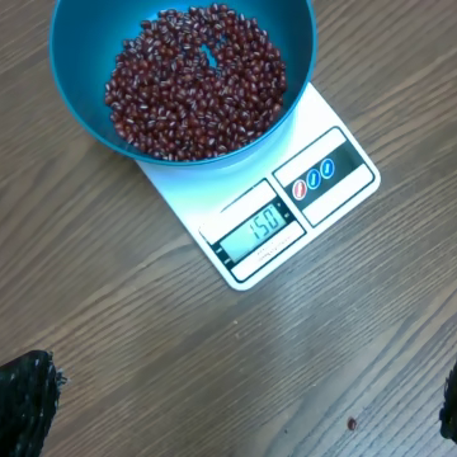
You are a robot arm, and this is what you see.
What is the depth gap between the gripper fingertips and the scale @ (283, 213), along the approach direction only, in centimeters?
23.2 centimeters
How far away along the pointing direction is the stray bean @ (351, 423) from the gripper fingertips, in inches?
6.1 inches
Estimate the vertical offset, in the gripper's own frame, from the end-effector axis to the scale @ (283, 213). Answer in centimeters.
Down: 6.3 centimeters
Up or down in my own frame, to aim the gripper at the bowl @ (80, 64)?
Up
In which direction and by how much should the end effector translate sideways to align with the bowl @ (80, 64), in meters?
Left: 0.123 meters
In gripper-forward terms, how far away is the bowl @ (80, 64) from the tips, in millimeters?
232 millimeters
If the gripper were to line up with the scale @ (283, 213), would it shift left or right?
Right
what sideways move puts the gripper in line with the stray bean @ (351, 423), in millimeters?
Right: 73 millimeters
